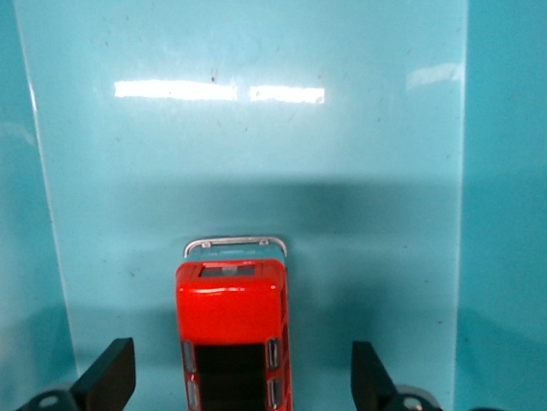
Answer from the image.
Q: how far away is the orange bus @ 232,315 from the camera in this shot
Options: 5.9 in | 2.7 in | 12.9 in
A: 5.9 in
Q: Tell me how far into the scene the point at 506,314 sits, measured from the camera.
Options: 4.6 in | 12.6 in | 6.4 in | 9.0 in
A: 6.4 in
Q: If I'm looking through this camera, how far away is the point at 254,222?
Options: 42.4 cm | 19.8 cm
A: 19.8 cm
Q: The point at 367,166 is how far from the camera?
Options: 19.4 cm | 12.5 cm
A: 19.4 cm
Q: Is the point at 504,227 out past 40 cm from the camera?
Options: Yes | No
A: No
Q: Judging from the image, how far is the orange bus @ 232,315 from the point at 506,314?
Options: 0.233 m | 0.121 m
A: 0.121 m
